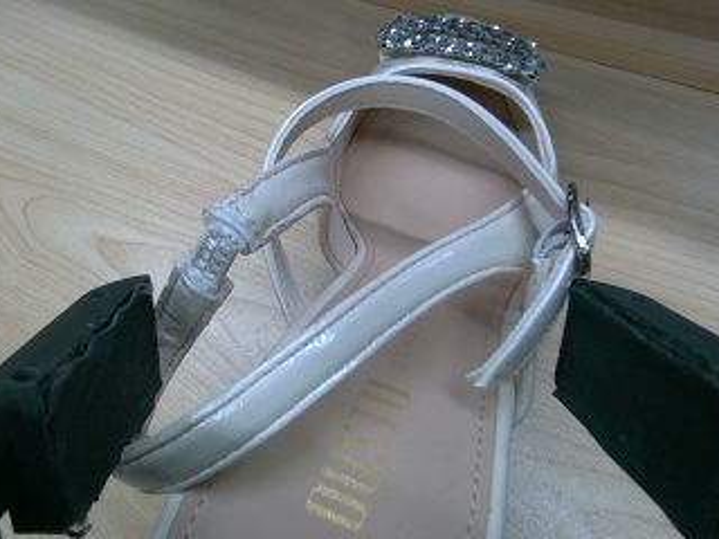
The point at 21,196 has a depth from the camera of 19 cm.
The point at 686,198 is farther from the camera than the point at 441,284 by 9 cm.
Looking through the camera, the point at 234,373 is about 15 cm away.
The range from the camera to the point at 311,46 is 24 cm.
From where the picture was taken, the point at 250,340 is about 16 cm away.
Looking through the camera, the point at 57,86 is about 23 cm away.
